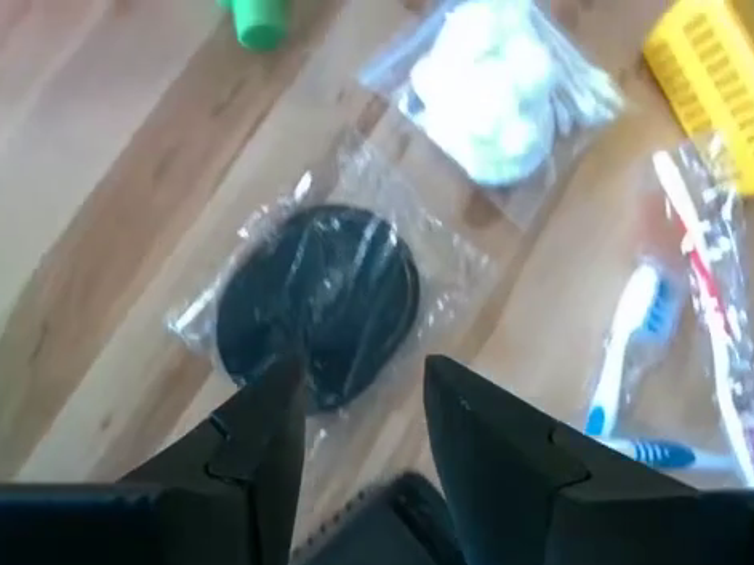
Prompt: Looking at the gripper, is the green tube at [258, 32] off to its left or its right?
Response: Left

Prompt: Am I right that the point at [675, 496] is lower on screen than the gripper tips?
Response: Yes

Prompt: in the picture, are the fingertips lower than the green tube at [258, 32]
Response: Yes

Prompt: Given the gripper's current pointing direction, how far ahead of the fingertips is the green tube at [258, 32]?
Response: 0.153 m

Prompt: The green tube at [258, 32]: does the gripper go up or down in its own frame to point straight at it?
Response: Up

